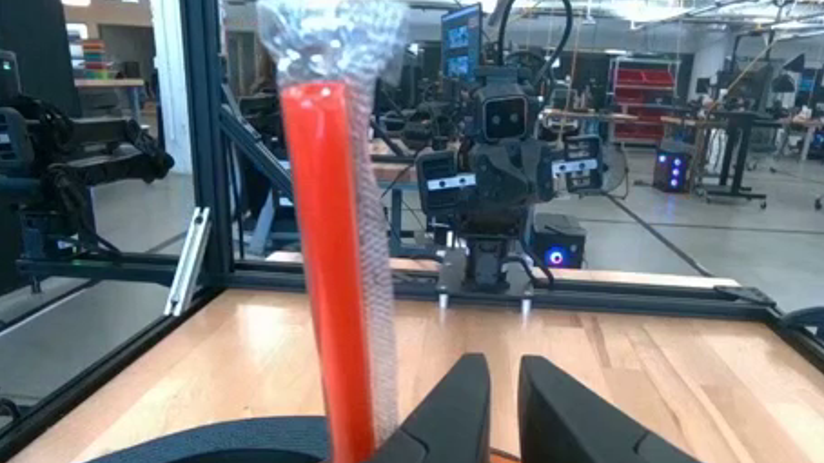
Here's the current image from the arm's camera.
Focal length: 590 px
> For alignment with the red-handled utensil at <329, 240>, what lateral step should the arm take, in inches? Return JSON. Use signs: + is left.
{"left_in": 1}
